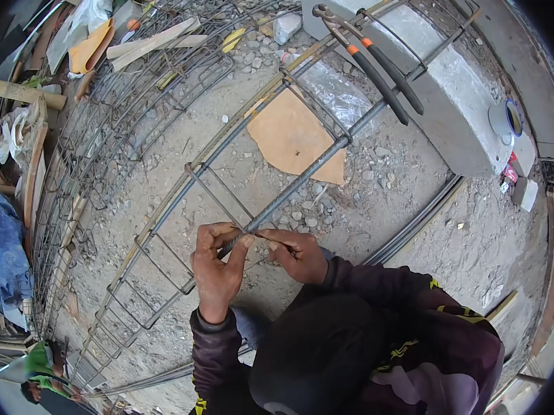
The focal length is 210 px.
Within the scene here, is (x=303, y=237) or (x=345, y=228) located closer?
(x=303, y=237)

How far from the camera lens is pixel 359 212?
543mm

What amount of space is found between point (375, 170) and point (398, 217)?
0.144 m

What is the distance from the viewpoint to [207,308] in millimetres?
267

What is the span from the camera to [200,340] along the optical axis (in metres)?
0.272

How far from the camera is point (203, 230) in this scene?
0.860 ft

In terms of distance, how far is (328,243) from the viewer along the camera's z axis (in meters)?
0.561

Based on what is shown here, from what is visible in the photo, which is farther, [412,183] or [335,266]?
[412,183]

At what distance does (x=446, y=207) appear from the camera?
49.1cm

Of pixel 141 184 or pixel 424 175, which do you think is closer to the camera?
pixel 424 175

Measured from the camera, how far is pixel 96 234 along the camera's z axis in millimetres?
668

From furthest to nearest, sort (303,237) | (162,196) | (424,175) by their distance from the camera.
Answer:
1. (162,196)
2. (424,175)
3. (303,237)

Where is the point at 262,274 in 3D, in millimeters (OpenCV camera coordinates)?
(-41, 193, 595)

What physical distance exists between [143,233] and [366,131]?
1.733 feet

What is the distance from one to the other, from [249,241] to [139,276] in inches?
25.43

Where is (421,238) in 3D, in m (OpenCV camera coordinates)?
(0.424, 0.085, 0.514)

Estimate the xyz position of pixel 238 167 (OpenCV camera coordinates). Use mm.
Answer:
(-99, -106, 548)

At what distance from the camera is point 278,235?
331mm

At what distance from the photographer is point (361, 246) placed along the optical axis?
0.547 m

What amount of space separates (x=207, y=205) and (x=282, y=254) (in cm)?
32.9

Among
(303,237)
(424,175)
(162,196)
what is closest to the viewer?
(303,237)

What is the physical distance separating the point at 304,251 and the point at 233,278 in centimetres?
12.1

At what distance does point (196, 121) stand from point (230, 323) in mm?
518
